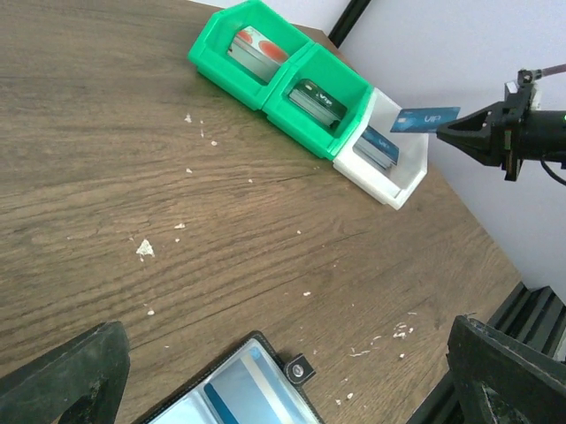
The blue credit card located at (x=419, y=121) is how far from the camera?
Answer:
~49.5 centimeters
How long is the blue credit card located at (x=419, y=121) from one end to the other?
Answer:
~8.4 centimeters
